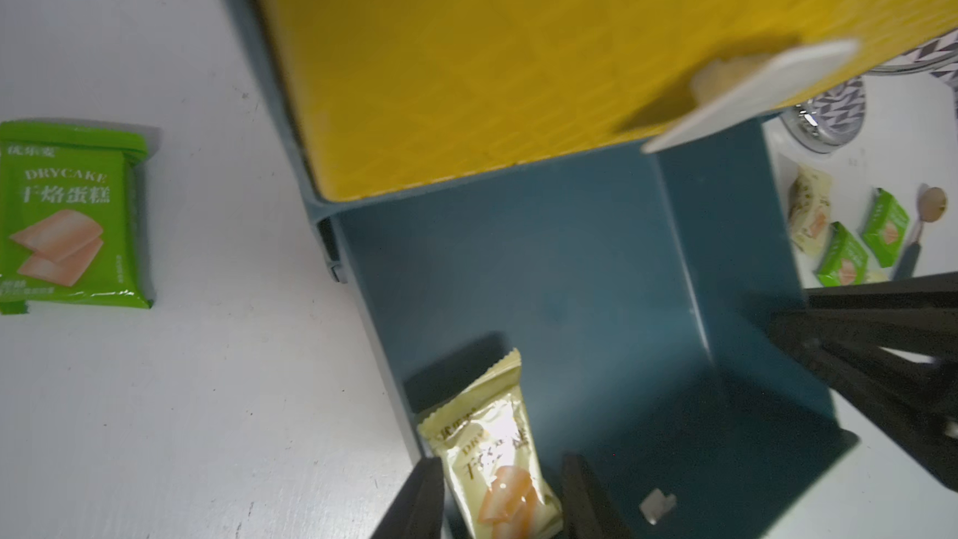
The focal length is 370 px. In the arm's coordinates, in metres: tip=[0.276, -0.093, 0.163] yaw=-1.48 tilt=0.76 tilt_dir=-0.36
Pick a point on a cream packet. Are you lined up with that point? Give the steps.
Cream packet: at (497, 449)
Going straight down, the gripper lands at: (385, 380)
Gap right in the picture ≈ 0.035 m
Gap up in the picture ≈ -0.018 m
Picture right, in the arm's axes = (cos(yaw), sin(yaw)) = (cos(-1.48), sin(-1.48)) = (0.091, -0.996)
Picture up, in the arm's axes = (-sin(yaw), cos(yaw)) = (0.996, 0.091)
Move = gap right × picture right + gap up × picture up = 0.035 × (0.091, -0.996) + (-0.018) × (0.996, 0.091) = (-0.015, -0.036) m
Target = tip + move = (0.276, -0.093) + (-0.015, -0.036) = (0.261, -0.129) m
Length of the move = √((-0.015)² + (-0.036)²) = 0.039 m
Lined up (within 0.02 m)? 0.039 ≥ 0.02, so no
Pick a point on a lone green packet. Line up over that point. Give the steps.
Lone green packet: at (69, 214)
Going straight down, the gripper lands at: (385, 380)
Gap right in the picture ≈ -0.150 m
Gap up in the picture ≈ 0.080 m
Picture right, in the arm's axes = (cos(yaw), sin(yaw)) = (cos(-1.48), sin(-1.48)) = (0.091, -0.996)
Picture up, in the arm's axes = (-sin(yaw), cos(yaw)) = (0.996, 0.091)
Move = gap right × picture right + gap up × picture up = -0.150 × (0.091, -0.996) + 0.080 × (0.996, 0.091) = (0.066, 0.157) m
Target = tip + move = (0.276, -0.093) + (0.066, 0.157) = (0.342, 0.064) m
Length of the move = √(0.066² + 0.157²) = 0.170 m
Lined up already (within 0.02 m)? 0.170 ≥ 0.02, so no
